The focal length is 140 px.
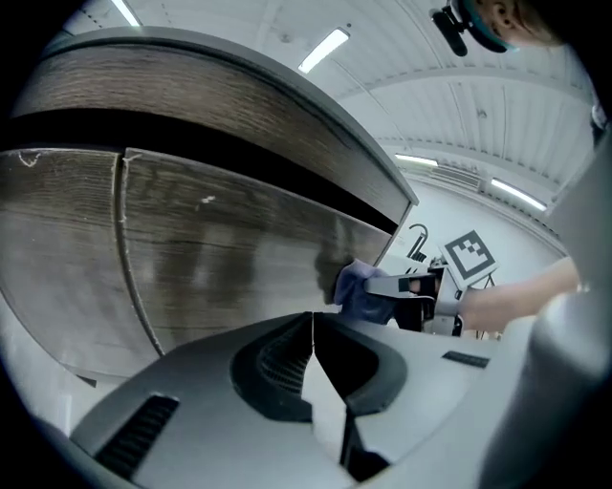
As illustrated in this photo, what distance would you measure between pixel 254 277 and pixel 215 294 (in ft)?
0.16

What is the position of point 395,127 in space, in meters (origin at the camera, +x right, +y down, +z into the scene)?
(1.962, -2.619, 2.422)

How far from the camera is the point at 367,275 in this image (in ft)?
0.74

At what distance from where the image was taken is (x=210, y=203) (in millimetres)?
100

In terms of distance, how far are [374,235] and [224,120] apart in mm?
244

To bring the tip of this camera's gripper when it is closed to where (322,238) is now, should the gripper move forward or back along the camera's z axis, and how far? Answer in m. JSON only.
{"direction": "forward", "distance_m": 0.066}

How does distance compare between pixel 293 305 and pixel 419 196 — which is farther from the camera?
pixel 419 196

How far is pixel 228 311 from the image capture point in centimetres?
16.3

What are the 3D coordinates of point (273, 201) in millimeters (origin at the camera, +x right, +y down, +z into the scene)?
(-30, -39, 125)

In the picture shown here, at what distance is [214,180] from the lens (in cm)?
9.3

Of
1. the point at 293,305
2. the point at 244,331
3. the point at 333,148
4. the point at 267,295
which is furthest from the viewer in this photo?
the point at 293,305

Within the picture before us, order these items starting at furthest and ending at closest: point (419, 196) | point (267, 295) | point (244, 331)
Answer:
point (419, 196) → point (267, 295) → point (244, 331)

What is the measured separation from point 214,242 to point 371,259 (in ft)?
0.85

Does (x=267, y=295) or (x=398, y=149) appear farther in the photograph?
(x=398, y=149)

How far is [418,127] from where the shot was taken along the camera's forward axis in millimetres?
2032

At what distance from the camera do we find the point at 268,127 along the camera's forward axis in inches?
3.43

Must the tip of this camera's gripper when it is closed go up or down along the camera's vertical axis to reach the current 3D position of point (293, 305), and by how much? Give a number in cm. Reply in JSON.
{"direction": "down", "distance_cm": 4.4}

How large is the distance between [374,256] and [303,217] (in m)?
0.19

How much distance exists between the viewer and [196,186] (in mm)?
88

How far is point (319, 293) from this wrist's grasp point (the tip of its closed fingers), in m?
0.13

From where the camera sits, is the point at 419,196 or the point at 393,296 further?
the point at 419,196

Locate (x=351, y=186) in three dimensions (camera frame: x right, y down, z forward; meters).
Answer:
(0.049, -0.064, 0.152)

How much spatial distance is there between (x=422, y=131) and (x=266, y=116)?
386.6 centimetres

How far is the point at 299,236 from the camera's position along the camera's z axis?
15.8 cm

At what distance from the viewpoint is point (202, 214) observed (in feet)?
0.33

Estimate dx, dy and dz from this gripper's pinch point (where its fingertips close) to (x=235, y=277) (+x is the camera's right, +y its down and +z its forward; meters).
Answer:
(-0.085, -0.017, 0.034)

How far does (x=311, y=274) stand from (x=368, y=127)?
4509 mm
